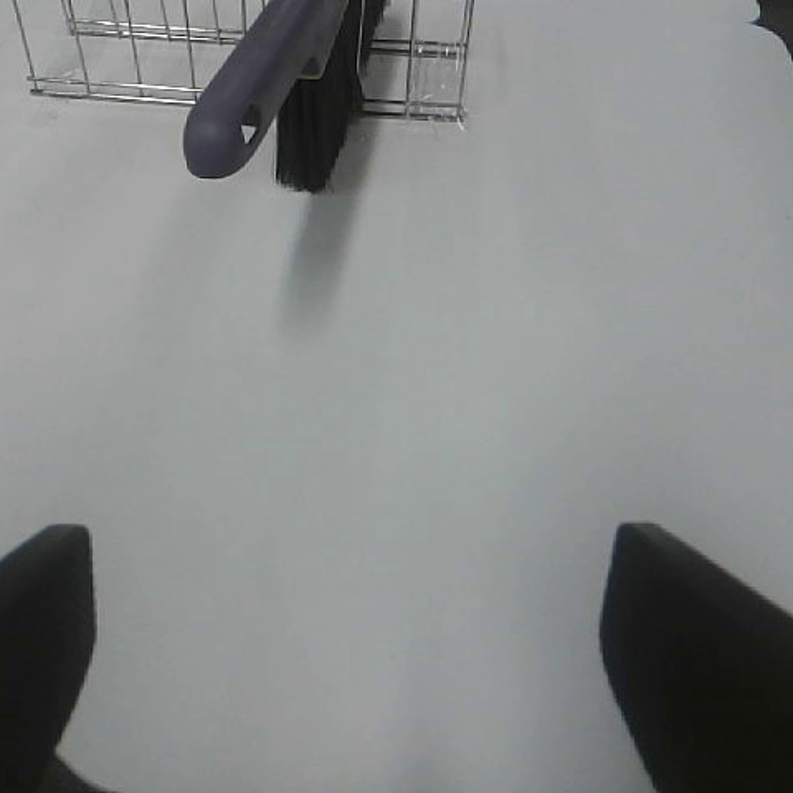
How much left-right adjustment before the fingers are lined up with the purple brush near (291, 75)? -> The lateral shift required before the jaws line up with the purple brush near (291, 75) is 0.021 meters left.
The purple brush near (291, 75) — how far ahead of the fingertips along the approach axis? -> The fingertips would come level with the purple brush near (291, 75) after a forward move of 0.324 meters.
